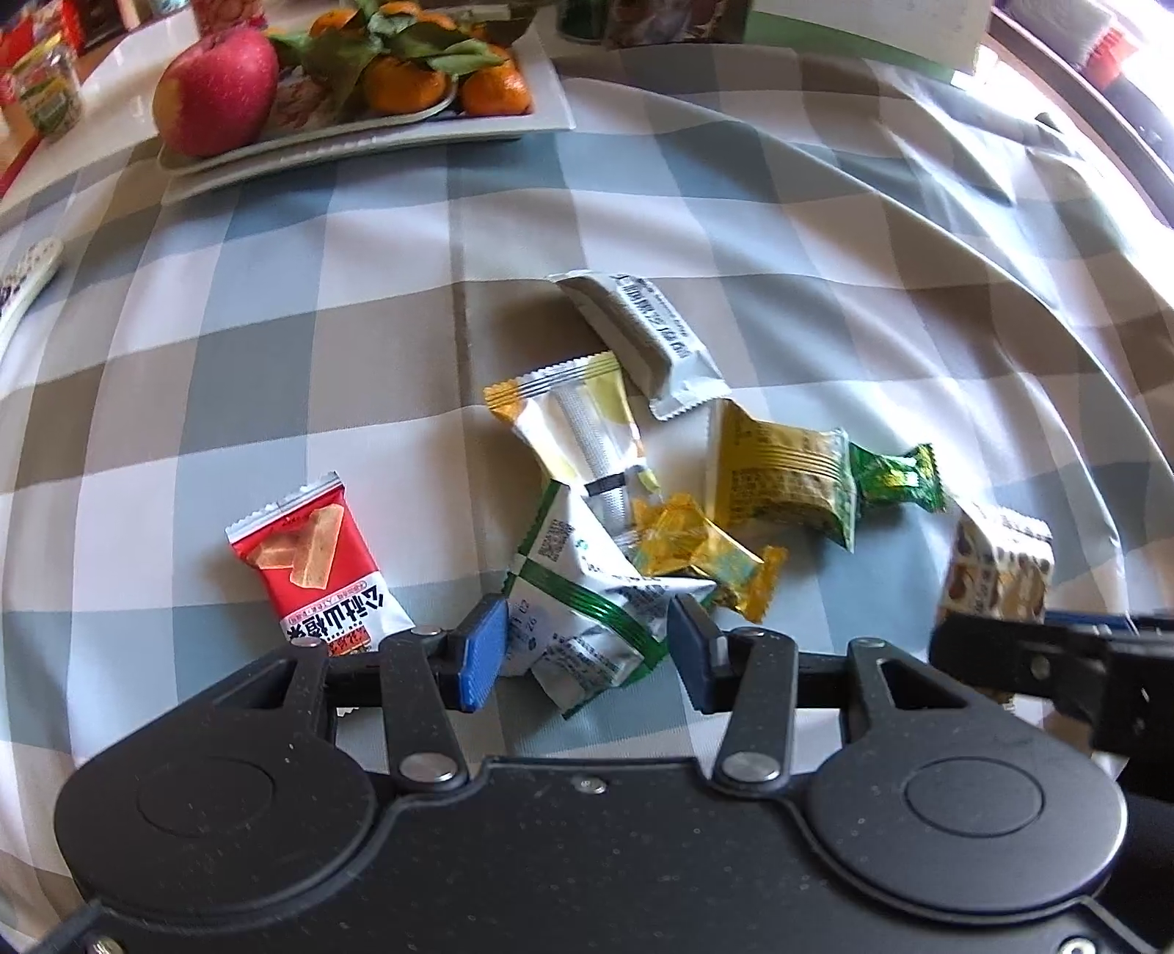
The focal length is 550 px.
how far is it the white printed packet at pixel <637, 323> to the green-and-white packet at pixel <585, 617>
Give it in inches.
About 4.5 inches apart.
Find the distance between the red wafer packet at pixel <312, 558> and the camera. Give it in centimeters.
Looks like 16.6 centimeters.
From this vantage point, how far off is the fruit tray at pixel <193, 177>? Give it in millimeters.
Around 213 millimeters.
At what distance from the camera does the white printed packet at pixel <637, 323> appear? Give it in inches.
8.0 inches from the camera.
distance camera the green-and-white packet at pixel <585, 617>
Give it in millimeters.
The green-and-white packet at pixel <585, 617> sits about 143 millimeters away.
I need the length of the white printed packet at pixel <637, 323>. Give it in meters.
Around 0.068 meters, longest side.
